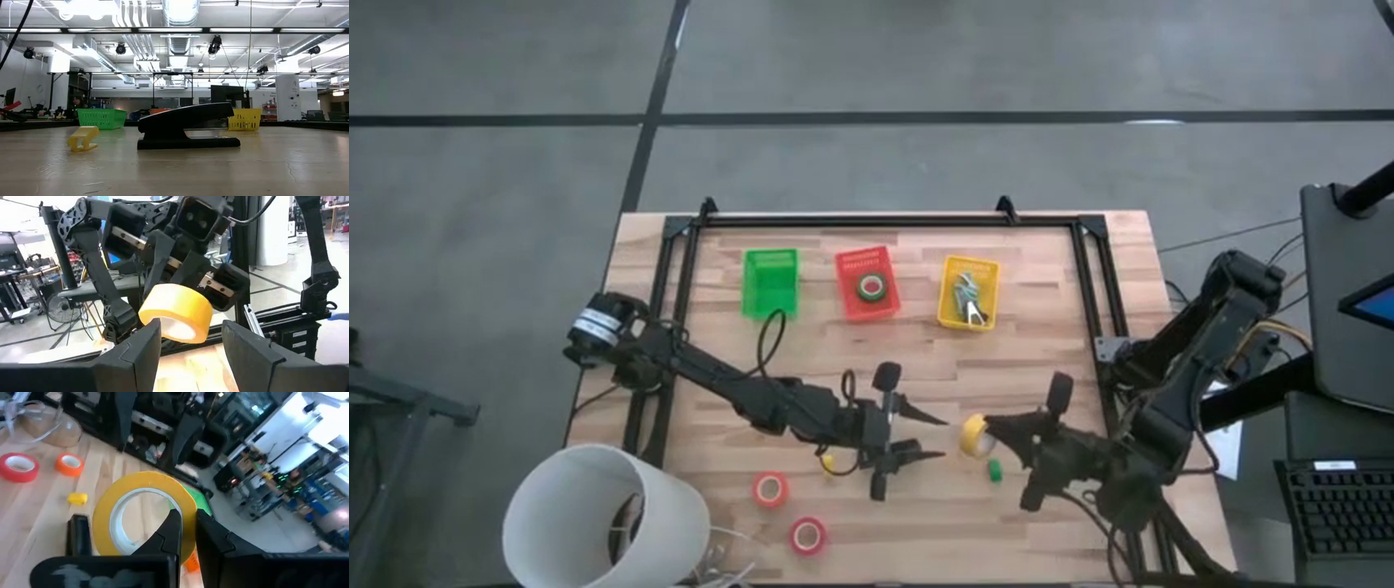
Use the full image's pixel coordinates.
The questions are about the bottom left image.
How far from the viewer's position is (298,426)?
4365 mm

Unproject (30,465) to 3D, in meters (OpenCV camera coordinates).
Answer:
(-0.295, -0.049, 0.362)

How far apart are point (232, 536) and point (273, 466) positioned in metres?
4.287

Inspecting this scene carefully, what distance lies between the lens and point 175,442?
0.527 ft

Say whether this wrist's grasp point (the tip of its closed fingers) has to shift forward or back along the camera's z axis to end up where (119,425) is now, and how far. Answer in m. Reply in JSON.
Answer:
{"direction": "forward", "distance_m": 0.032}

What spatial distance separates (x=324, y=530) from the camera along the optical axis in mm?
4414

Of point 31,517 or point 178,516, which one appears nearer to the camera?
point 178,516

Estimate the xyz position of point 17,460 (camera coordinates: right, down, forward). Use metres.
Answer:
(-0.313, -0.057, 0.353)

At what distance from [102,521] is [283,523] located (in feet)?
17.469

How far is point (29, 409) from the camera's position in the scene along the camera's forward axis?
450 millimetres

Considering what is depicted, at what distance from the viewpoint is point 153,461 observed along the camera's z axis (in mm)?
748

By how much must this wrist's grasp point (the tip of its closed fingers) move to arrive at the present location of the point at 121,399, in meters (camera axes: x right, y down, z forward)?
(-0.056, -0.097, 0.046)

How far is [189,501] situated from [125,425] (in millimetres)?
85

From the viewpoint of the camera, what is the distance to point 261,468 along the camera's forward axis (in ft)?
11.774

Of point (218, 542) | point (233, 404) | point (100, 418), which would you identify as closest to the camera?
point (218, 542)

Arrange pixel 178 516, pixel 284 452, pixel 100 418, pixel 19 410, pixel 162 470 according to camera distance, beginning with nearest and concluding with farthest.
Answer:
pixel 178 516
pixel 100 418
pixel 19 410
pixel 162 470
pixel 284 452

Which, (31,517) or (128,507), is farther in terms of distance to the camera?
(128,507)

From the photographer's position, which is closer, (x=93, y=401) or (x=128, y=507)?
(x=93, y=401)

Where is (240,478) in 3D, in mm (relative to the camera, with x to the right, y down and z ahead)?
(1365, -225, 3638)

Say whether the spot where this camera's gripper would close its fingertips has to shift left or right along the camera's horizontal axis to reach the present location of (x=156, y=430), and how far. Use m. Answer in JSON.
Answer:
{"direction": "left", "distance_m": 0.031}

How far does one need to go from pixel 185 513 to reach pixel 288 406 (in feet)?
18.323

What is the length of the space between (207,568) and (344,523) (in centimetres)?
582.7

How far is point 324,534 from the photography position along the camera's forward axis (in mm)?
4410

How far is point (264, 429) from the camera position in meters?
4.642

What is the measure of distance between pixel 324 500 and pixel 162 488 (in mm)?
5868

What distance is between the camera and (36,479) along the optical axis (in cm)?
37.5

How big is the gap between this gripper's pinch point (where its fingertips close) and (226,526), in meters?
2.926
